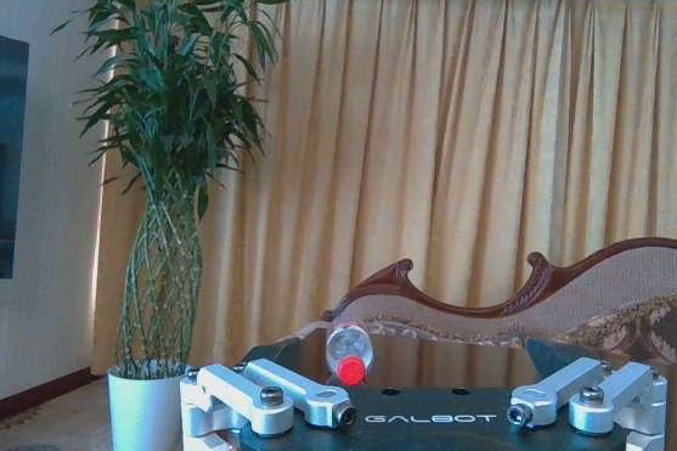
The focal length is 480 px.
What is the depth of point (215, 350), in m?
2.630
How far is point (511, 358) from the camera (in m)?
0.799
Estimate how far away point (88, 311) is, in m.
2.694
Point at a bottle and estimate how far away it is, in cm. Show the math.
Pixel: (350, 353)
Edges: (326, 355), (373, 355)
Size in pixels = 373 − 326 = 47 px
Physical size ≈ 6.1 cm
Distance = focal length × physical size / size in pixels = 480 × 6.1 / 47 = 62.3 cm
